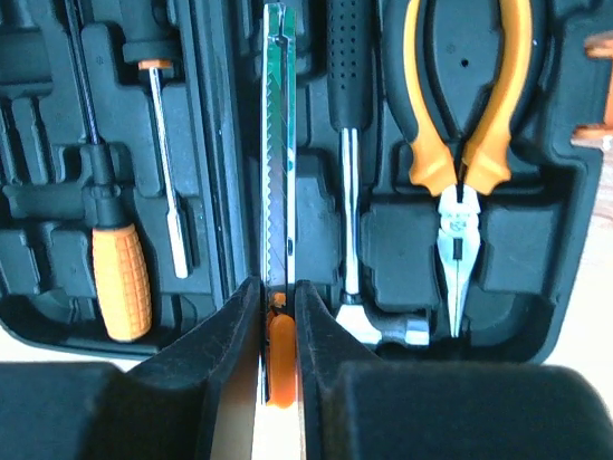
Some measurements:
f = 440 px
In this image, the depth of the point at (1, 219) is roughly 240 millimetres.
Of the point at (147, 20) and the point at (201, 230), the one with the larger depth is the point at (201, 230).
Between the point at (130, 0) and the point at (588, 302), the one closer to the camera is the point at (130, 0).
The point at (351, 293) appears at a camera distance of 207 millimetres.
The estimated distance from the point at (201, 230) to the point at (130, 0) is 106 millimetres.
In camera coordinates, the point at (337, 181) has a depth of 198 millimetres.
